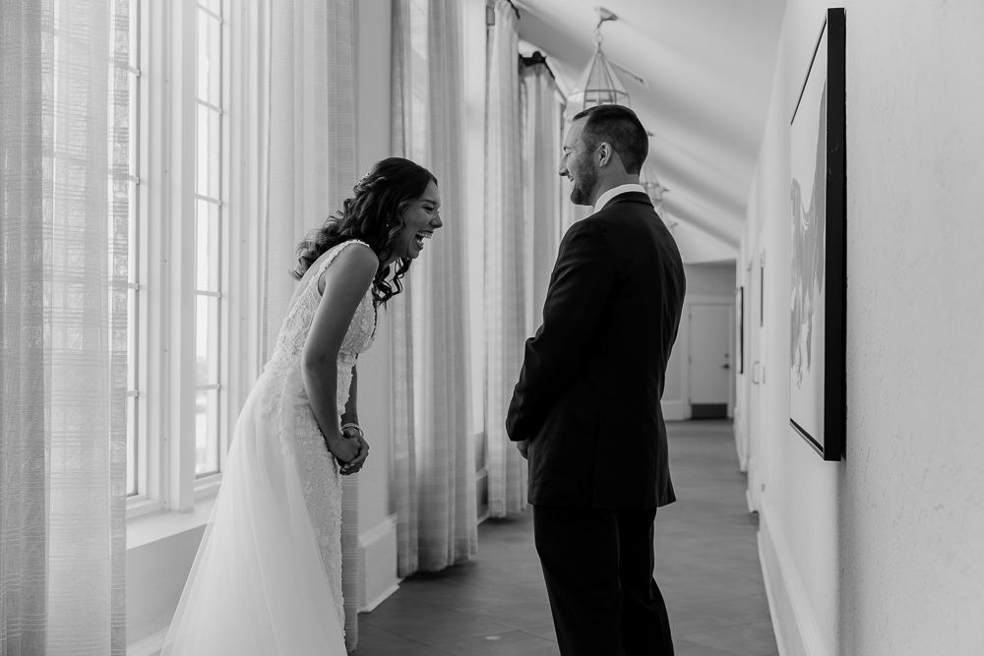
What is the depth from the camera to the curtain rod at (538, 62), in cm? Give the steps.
Edges: (518, 64), (552, 70)
Physical span across the view ≈ 29.4 cm
Span in pixels = √((552 − 518)² + (70 − 64)²) = 35 px
Focal length ≈ 900 px
Distance = focal length × physical span ÷ span in pixels = 900 × 29.4 ÷ 35 = 756.0 cm
